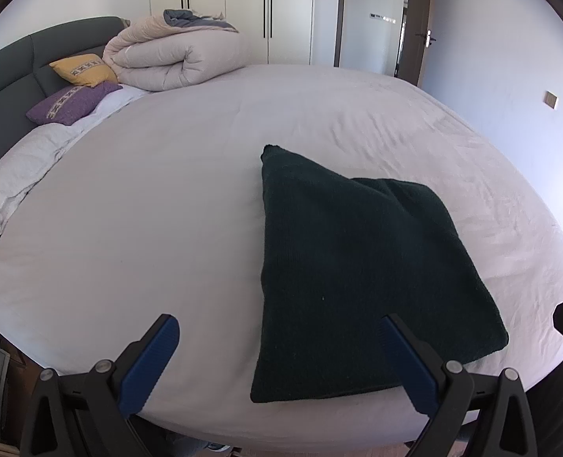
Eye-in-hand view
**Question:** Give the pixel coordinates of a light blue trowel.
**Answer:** No light blue trowel in this image.

**Question:** what is distance of point (229, 210) to the camera
**Answer:** 0.358 m.

**Question:** Locate the bed and estimate the distance from the camera (meters).
**Answer:** (160, 193), 0.385 m

**Question:** depth of point (113, 119)
**Answer:** 0.755 m.

